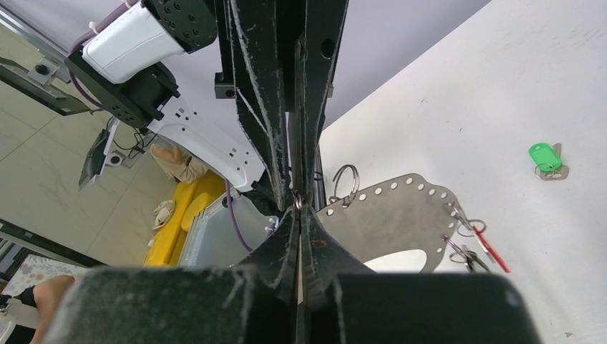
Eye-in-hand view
<question>Is it the spot at (x=241, y=250) or the spot at (x=144, y=179) that's farther from the camera? Reply in plain English.</question>
<answer>Of the two, the spot at (x=241, y=250) and the spot at (x=144, y=179), the farther is the spot at (x=144, y=179).</answer>
<question>Looking at this photo, is the spot at (x=263, y=211) farther from the camera than the spot at (x=570, y=280)?</question>
<answer>yep</answer>
<question>Taking the spot at (x=275, y=266) as the reference, how far behind it is the spot at (x=169, y=239) in depth? Reply in plain English.</question>
<answer>Taking the spot at (x=275, y=266) as the reference, the spot at (x=169, y=239) is farther away by 252.0 cm.</answer>
<question>How far off is the spot at (x=545, y=29) from whoever took this picture? Reply in plain English.</question>
<answer>The spot at (x=545, y=29) sits 49.1 cm from the camera.</answer>
<question>how far the spot at (x=545, y=29) from the spot at (x=570, y=280)
Reply in plain English.</question>
<answer>The segment joining the spot at (x=545, y=29) and the spot at (x=570, y=280) has a length of 41.3 cm.</answer>
